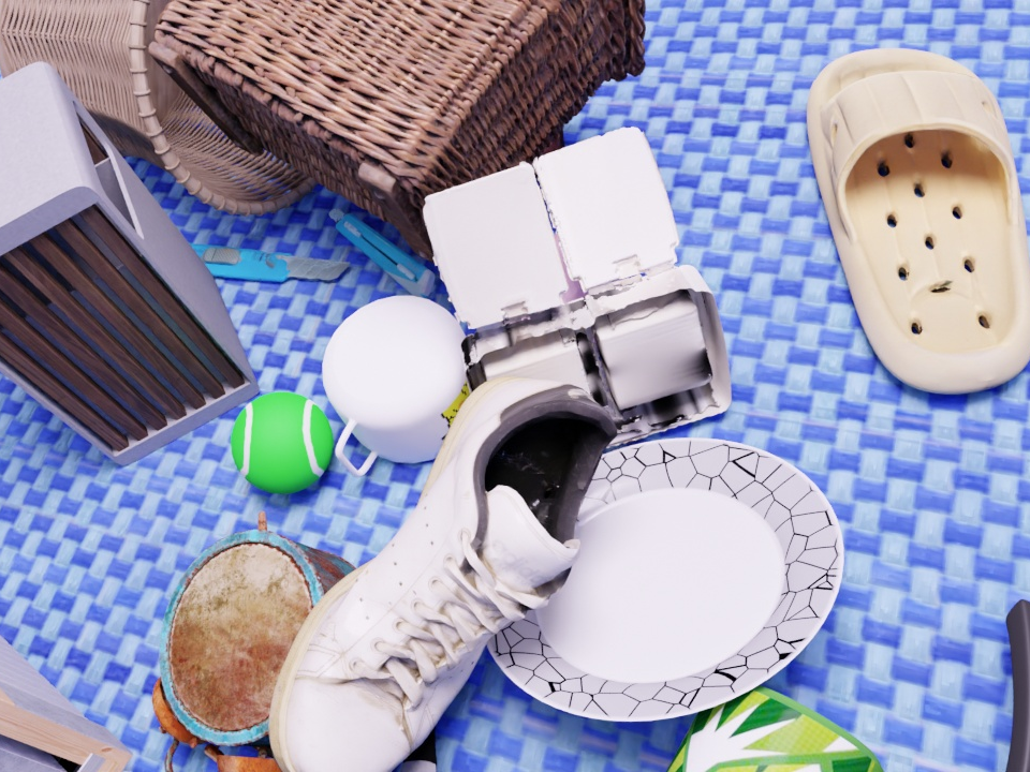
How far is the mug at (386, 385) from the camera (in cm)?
62.0
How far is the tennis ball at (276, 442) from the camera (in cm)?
62.8
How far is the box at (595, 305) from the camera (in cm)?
55.7
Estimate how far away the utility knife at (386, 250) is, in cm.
71.5
